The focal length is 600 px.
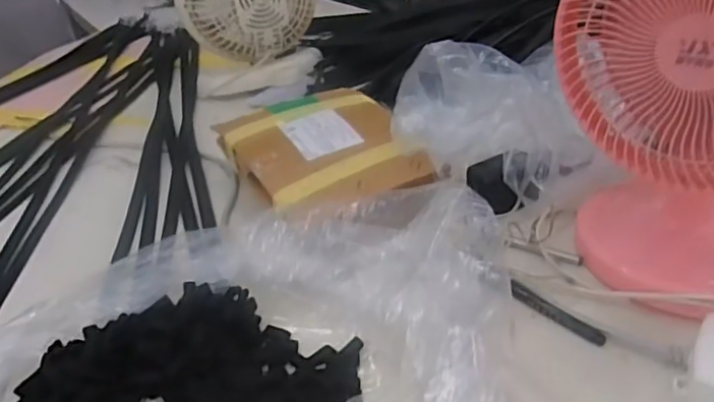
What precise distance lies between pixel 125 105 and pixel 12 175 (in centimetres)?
21.8

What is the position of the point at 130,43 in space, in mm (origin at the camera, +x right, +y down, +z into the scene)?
(-474, -332, 1259)

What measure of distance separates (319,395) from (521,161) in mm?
308

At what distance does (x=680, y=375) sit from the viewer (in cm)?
43.3

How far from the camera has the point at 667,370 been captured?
0.440m

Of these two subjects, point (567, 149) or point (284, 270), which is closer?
point (284, 270)

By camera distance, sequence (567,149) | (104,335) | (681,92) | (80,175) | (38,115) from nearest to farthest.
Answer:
1. (681,92)
2. (104,335)
3. (567,149)
4. (80,175)
5. (38,115)

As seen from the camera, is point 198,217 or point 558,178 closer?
point 558,178

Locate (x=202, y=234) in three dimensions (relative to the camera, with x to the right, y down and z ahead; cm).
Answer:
(-16.3, 3.4, 65.3)

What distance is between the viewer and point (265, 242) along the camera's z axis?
0.524 metres

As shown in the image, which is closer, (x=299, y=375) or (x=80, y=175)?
(x=299, y=375)

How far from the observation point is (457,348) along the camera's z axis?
0.400m

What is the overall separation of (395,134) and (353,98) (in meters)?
0.136

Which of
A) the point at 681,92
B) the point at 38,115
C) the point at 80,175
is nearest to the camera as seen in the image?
the point at 681,92

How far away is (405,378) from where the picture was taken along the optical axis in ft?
1.425

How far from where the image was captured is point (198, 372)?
47.2 cm

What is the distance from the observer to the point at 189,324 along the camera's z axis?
48.9 cm

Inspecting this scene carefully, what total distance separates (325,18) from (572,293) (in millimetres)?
867

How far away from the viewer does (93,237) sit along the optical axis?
66.8 cm

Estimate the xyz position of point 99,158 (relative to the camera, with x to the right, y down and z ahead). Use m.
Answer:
(-0.349, -0.059, 0.828)

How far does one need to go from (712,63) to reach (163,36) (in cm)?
115.1

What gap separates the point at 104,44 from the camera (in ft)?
4.136

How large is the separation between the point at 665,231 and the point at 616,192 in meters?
0.057
